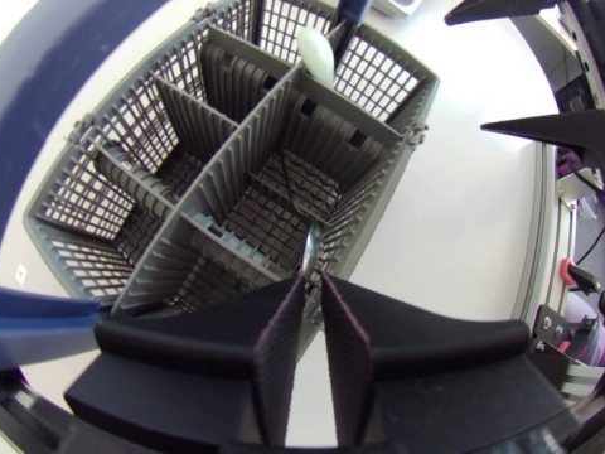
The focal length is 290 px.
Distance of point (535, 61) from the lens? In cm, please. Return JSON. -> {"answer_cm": 40.9}
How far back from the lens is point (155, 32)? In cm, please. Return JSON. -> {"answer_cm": 24.7}
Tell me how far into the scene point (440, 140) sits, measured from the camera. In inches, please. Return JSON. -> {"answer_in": 11.3}
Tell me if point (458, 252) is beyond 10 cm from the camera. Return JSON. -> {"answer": true}
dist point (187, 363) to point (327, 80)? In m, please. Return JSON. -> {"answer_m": 0.159}
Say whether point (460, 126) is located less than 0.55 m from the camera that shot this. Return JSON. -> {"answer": true}
